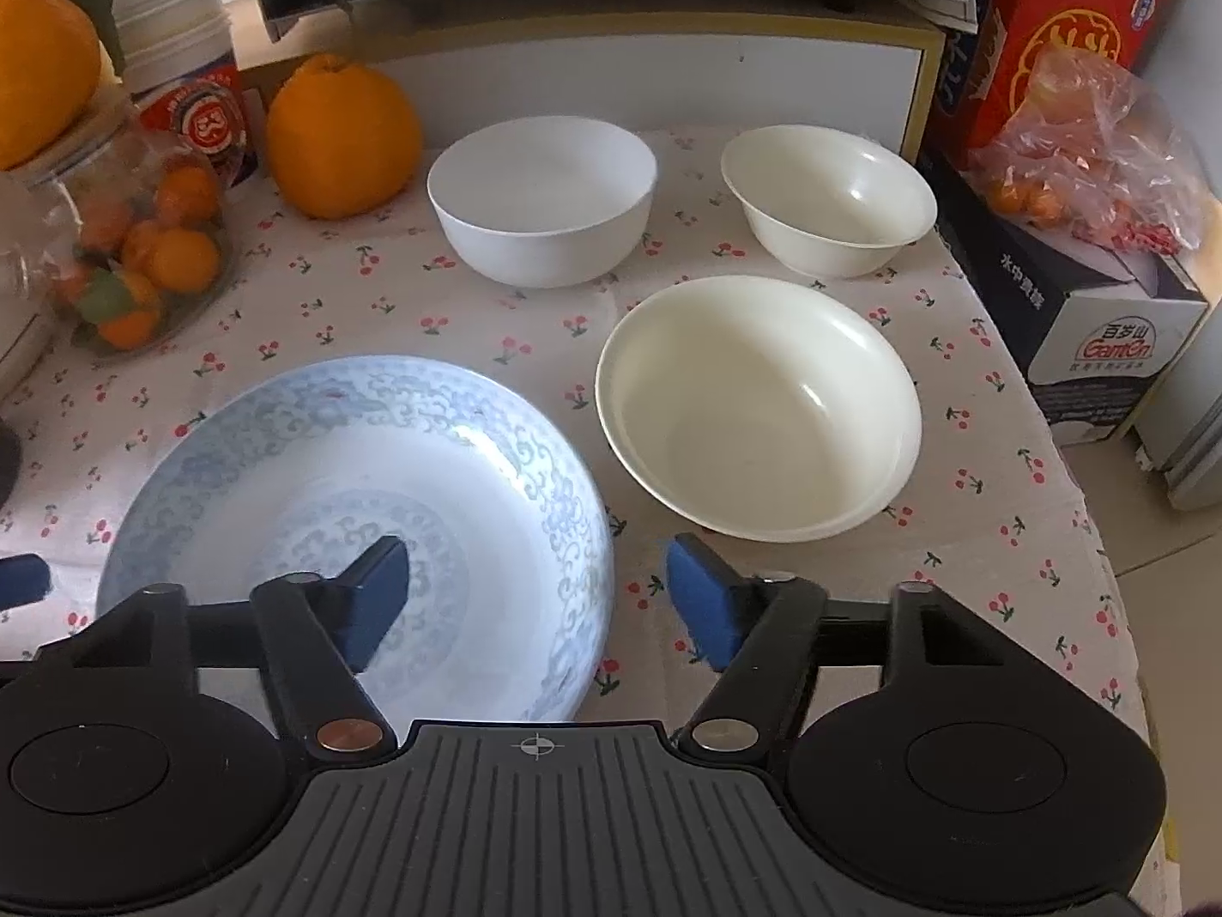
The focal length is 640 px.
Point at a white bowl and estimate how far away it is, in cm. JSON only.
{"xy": [541, 201], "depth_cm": 34.1}
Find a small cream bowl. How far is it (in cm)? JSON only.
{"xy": [828, 201], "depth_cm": 32.5}
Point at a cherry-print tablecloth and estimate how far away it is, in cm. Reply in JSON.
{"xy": [884, 555], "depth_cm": 20.7}
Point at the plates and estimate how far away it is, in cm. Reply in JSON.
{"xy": [366, 514], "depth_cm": 22.6}
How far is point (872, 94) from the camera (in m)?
0.395
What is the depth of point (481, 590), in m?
0.207
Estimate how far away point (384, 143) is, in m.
0.334
